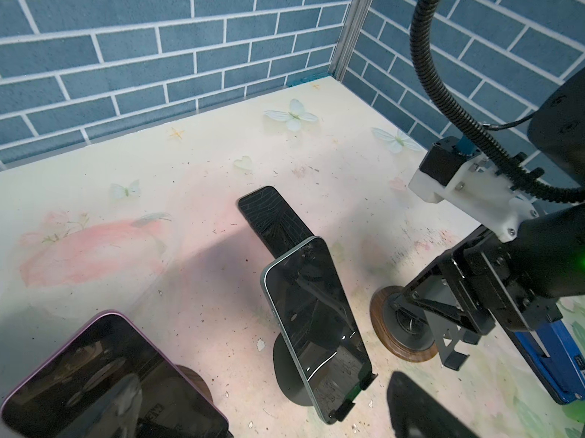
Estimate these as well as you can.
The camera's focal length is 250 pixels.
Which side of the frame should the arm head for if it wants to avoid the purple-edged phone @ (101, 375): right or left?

right

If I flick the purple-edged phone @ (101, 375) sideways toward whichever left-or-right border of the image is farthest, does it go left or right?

right

